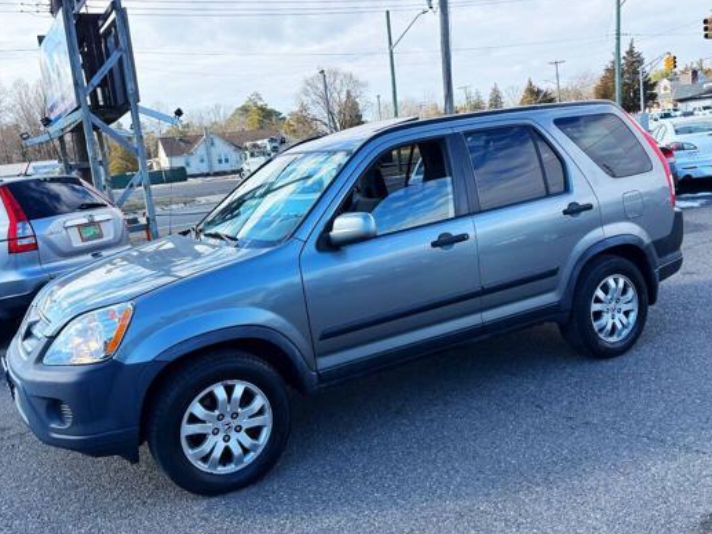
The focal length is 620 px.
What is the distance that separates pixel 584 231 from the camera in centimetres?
429

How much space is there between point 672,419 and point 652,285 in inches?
52.6

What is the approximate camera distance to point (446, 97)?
2007cm

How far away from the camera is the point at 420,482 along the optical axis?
10.4ft

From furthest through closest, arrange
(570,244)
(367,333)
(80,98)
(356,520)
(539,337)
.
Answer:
(80,98) > (539,337) > (570,244) > (367,333) > (356,520)

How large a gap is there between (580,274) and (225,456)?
2667 millimetres

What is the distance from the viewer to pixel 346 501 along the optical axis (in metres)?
3.09

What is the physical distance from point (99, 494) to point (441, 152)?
2807mm

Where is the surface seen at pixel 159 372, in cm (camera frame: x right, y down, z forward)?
(-95, 51, 299)

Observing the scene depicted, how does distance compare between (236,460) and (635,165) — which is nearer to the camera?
(236,460)

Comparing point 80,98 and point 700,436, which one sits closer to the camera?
point 700,436

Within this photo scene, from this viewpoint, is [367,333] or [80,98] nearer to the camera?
[367,333]

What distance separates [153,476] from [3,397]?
2232 mm

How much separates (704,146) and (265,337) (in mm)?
11811

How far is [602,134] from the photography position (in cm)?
459

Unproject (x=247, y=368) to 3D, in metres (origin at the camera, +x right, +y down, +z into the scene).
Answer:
(-0.56, 0.52, 3.17)

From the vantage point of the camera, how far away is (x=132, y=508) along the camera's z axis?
315 centimetres

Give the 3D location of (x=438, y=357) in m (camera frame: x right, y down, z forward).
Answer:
(0.65, 0.71, 4.93)

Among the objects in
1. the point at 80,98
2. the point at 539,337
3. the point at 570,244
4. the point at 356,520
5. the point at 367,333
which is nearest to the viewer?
the point at 356,520

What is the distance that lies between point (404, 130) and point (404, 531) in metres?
2.31

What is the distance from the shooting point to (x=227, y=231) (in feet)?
12.8

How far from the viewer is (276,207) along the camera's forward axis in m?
3.82

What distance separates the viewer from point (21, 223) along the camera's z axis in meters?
5.97
